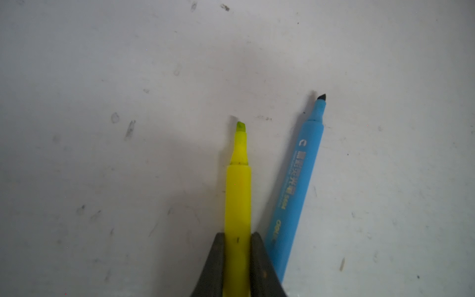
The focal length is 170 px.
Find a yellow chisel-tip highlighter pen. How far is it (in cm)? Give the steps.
Pixel: (238, 178)
Edges: (225, 209), (251, 209)
Size in the image = 251 − 225 = 26 px
Actual size ≈ 1.4 cm
Distance = focal length × actual size / size in the image = 170 × 1.4 / 26 = 9.2 cm
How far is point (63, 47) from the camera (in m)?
0.097
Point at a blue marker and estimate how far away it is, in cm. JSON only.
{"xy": [282, 228], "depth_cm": 9.6}
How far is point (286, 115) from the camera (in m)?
0.122
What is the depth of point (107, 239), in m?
0.086
